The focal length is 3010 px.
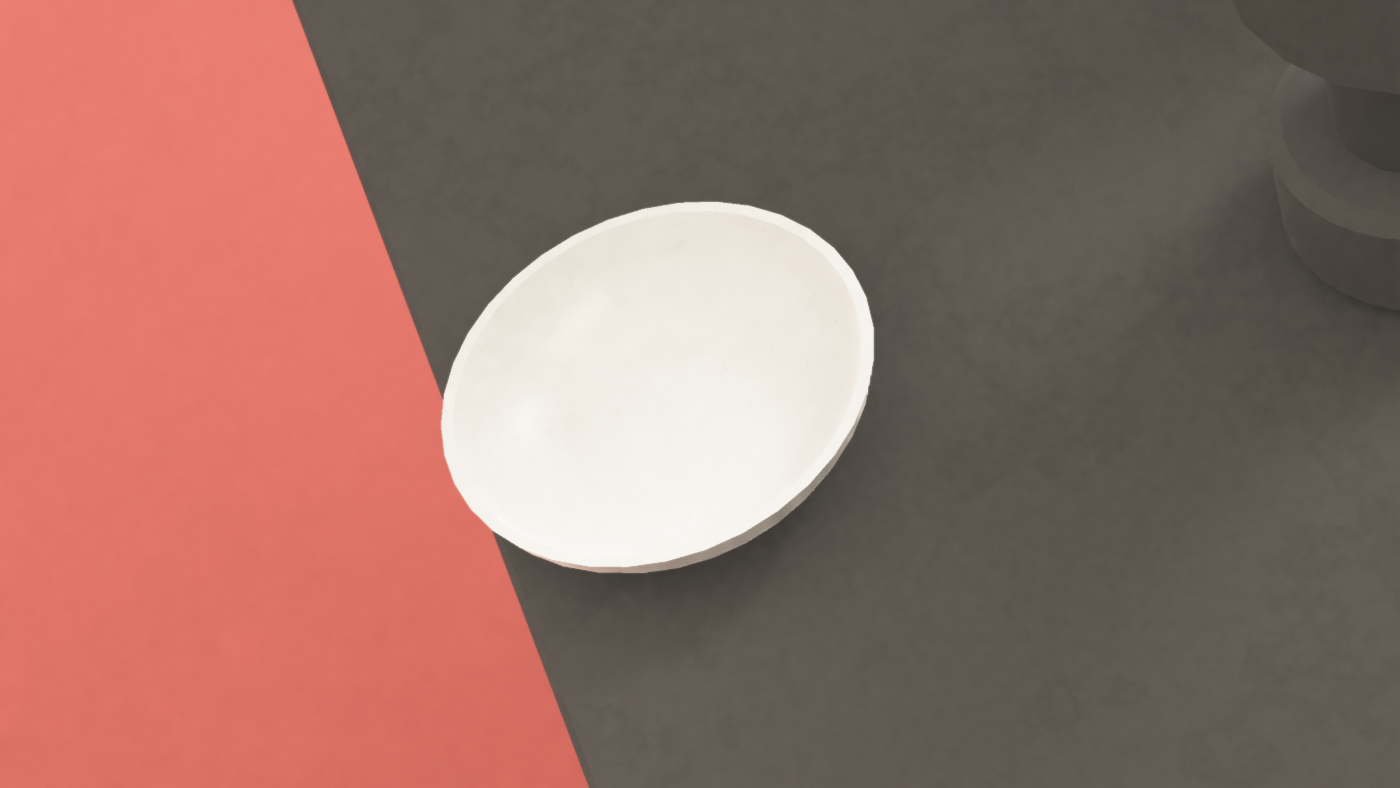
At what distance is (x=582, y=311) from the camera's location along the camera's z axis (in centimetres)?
76.8

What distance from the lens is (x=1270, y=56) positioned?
77.1 cm

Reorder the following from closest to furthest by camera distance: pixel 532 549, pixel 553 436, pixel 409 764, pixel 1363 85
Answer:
1. pixel 1363 85
2. pixel 532 549
3. pixel 553 436
4. pixel 409 764

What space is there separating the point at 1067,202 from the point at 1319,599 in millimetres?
137

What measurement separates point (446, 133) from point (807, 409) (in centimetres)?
15.9

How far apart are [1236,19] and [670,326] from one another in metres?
0.168

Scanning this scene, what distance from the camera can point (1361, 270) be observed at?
27.63 inches

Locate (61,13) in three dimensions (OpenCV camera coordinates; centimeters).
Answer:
(-44.9, -26.8, 211.8)

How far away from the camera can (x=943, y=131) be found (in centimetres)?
78.7

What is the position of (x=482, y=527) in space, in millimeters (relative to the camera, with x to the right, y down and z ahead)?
(-125, 77, 1736)

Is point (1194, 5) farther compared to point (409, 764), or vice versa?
point (409, 764)

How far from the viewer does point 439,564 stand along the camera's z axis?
1.729m

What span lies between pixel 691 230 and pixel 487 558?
976 mm

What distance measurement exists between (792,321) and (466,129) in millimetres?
135

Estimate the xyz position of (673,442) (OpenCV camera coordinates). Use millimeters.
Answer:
(-7, 12, 745)

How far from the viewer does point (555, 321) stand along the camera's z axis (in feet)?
2.514

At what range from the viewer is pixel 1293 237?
72.2cm

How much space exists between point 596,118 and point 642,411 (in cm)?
10.8

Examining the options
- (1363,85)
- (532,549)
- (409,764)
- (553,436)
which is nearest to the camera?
(1363,85)

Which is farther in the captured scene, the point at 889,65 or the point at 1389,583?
the point at 889,65

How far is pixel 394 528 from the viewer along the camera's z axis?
1.754m

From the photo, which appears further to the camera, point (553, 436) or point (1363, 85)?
point (553, 436)

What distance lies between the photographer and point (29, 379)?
75.24 inches
